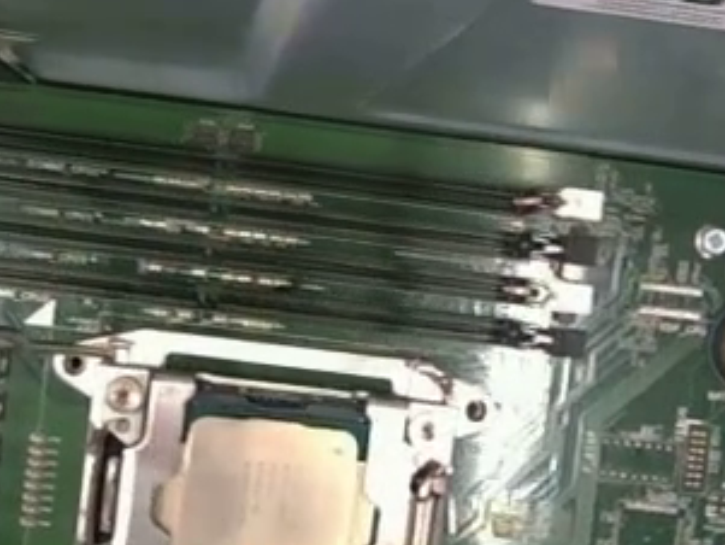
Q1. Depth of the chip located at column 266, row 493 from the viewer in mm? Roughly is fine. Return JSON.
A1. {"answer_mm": 215}

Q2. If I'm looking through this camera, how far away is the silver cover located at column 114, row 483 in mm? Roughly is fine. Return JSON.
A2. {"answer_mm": 212}

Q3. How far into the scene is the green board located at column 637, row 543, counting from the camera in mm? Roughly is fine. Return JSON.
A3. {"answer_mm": 243}

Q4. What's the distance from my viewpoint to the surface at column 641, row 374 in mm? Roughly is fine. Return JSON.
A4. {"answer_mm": 242}

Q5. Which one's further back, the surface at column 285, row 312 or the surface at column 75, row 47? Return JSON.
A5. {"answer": "surface at column 285, row 312"}

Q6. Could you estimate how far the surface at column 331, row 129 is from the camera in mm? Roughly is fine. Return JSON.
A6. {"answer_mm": 223}

